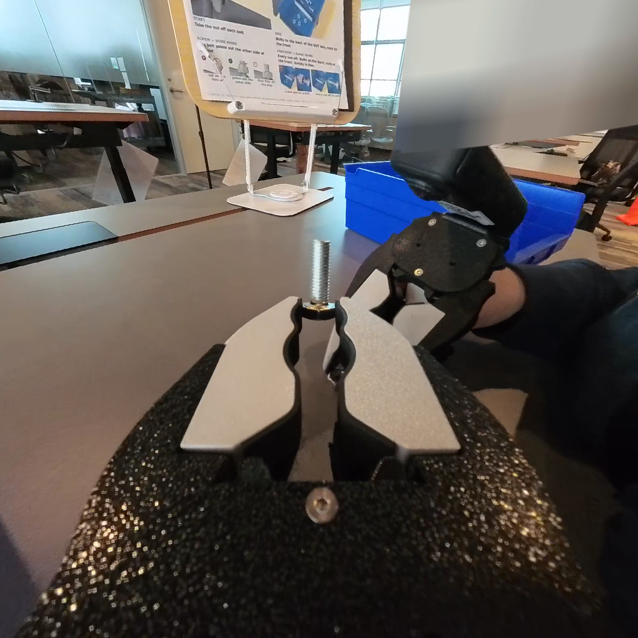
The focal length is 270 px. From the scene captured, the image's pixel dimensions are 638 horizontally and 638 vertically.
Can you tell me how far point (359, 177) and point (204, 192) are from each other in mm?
389

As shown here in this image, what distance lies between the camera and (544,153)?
90.23 inches

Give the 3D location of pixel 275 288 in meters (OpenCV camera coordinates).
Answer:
(-0.052, -0.036, 0.322)

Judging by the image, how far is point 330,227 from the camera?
501mm

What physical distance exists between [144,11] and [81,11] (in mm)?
581

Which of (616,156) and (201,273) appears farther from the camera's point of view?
(616,156)

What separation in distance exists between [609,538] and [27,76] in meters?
4.23

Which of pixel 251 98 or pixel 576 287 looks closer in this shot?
pixel 576 287

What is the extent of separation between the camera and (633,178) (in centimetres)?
271.2

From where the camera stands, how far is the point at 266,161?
8.474 ft

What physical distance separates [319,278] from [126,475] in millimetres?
97

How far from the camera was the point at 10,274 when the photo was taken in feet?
1.00

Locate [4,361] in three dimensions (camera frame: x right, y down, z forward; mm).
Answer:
(-248, 33, 211)

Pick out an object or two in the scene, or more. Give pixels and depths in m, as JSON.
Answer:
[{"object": "blue bin", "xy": [376, 207], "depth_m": 0.419}, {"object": "silver bolt", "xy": [320, 272], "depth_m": 0.126}]

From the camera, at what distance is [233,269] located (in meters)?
0.35

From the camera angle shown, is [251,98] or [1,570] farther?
[251,98]

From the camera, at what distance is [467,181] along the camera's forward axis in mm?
127

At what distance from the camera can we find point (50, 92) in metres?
1.56
